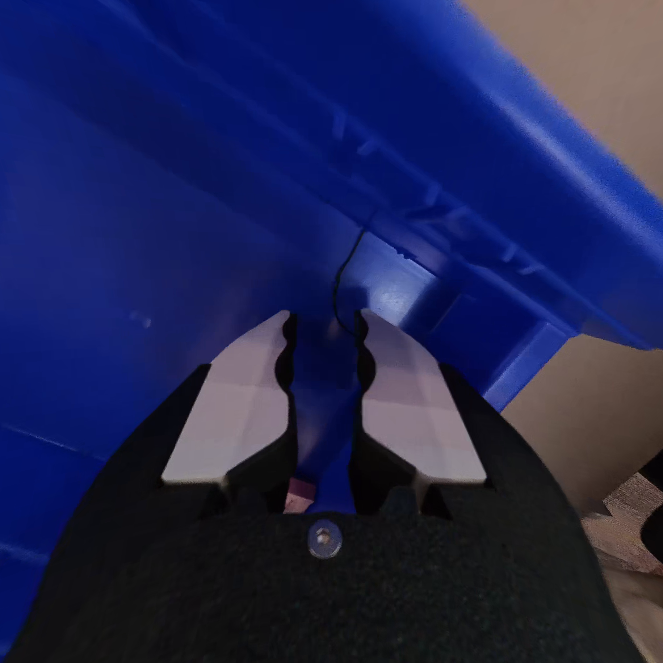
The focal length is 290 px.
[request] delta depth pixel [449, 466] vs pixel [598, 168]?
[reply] 2.4 cm
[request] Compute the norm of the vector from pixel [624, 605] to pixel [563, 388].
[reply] 36.9 cm
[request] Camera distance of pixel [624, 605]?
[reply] 32.9 cm
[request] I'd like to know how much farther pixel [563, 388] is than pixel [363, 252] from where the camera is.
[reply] 4.1 cm
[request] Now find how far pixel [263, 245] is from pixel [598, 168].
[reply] 11.7 cm
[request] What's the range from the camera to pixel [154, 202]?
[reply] 12.4 cm
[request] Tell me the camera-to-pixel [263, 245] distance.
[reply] 13.4 cm
